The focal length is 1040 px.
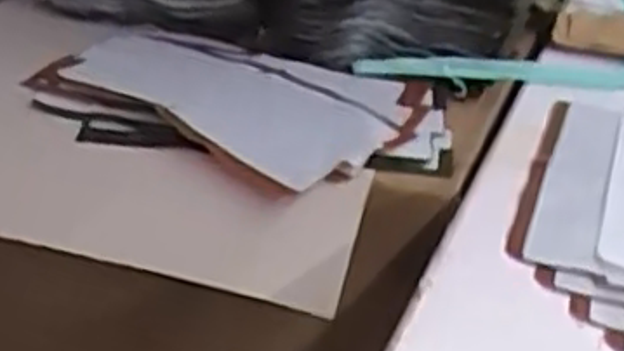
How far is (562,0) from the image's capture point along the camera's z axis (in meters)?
0.921

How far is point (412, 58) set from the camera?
78.2cm

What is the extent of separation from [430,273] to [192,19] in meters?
0.406

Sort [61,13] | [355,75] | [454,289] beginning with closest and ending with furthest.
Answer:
[454,289]
[355,75]
[61,13]

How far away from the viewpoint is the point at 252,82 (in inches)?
31.16

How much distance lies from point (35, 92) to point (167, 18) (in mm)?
145

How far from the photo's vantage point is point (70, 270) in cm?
79.0

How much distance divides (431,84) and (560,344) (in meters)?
0.314

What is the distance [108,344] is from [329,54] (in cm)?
28.2

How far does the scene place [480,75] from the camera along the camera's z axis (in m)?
0.773

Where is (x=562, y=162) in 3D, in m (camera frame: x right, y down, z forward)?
(0.155, -0.008, 0.642)

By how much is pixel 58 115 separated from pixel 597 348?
0.413 metres

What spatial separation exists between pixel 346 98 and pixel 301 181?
0.439ft

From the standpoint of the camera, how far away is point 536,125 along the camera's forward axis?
2.278ft

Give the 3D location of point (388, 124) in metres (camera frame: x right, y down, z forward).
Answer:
(0.053, -0.036, 0.729)

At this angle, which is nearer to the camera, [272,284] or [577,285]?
[577,285]

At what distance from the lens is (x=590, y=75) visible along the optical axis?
0.772 meters

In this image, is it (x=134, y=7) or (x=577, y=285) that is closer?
(x=577, y=285)

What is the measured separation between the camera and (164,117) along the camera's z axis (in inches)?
27.93

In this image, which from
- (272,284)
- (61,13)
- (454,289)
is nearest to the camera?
(454,289)

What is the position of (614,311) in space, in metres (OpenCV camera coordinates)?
(0.146, 0.066, 0.501)

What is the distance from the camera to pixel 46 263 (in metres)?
0.802

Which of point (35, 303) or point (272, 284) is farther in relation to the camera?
point (35, 303)
